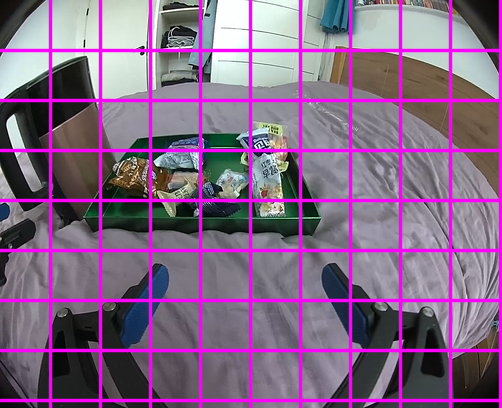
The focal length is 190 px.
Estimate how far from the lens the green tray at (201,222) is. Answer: ~20 centimetres
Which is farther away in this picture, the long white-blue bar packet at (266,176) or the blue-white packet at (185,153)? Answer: The blue-white packet
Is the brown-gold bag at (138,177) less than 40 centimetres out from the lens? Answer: Yes
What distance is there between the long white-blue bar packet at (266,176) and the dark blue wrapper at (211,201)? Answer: ~8 centimetres
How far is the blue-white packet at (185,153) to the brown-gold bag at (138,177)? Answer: ~8 centimetres
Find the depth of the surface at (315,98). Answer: ~75 centimetres
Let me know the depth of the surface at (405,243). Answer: ~20 centimetres
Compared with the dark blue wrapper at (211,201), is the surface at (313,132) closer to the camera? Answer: No
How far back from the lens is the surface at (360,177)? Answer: ~32 centimetres
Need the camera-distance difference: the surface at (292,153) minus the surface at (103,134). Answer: ~11 centimetres
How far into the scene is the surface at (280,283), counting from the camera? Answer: ~17 centimetres
